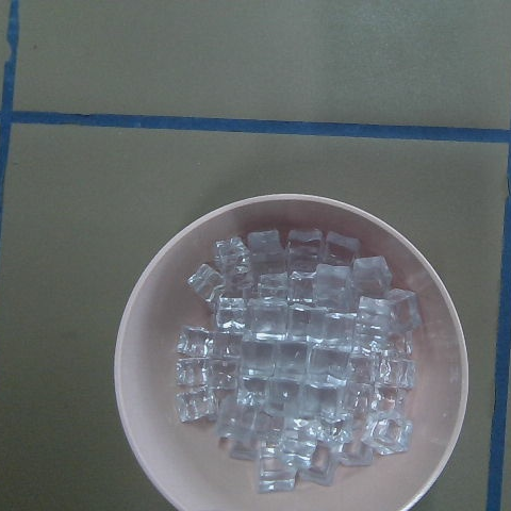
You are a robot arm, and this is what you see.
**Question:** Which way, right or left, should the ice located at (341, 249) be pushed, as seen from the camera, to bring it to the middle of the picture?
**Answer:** left

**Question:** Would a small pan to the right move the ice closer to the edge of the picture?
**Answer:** no

